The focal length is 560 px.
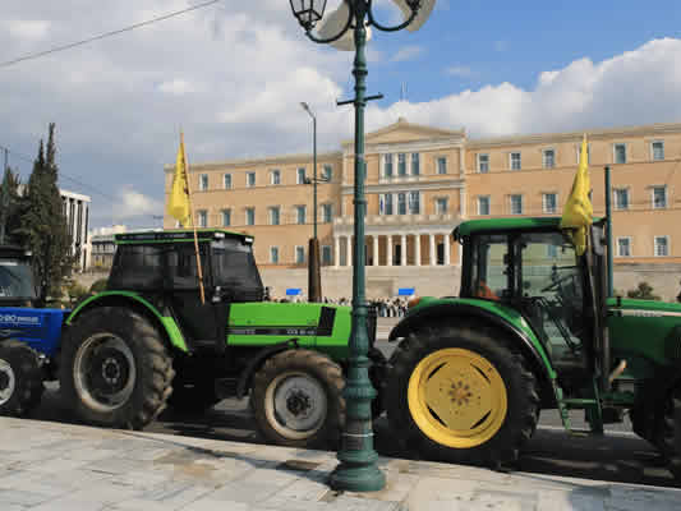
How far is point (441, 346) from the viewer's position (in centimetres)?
578

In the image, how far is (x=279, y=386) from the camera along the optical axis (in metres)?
6.46

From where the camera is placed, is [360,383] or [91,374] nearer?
[360,383]

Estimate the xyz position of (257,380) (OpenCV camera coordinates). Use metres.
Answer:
(-0.96, 1.44, 6.44)

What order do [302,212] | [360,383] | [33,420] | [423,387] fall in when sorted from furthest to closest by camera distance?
[302,212]
[33,420]
[423,387]
[360,383]

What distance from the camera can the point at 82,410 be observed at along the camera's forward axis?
283 inches

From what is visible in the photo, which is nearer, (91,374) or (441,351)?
(441,351)

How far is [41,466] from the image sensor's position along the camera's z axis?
5179 mm

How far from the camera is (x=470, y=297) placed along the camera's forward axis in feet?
20.5

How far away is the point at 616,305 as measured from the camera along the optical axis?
5.81 meters

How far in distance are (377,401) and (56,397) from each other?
6058mm

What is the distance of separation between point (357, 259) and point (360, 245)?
0.13m

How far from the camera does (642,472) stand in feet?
19.1

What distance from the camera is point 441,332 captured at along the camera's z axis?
5.84 metres

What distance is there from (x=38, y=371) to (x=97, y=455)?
9.24 feet

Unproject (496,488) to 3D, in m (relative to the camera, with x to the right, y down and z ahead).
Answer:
(1.33, 1.99, 4.85)

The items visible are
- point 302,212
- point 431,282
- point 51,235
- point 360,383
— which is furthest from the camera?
point 302,212

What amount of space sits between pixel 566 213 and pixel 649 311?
4.32 ft

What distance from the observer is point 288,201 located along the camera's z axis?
68.2 m

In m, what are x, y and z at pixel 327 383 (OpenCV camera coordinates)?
(-0.14, 1.42, 6.19)

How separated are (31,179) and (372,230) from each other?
36.1 metres

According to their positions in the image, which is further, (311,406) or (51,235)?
(51,235)

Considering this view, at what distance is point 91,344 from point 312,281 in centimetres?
1162
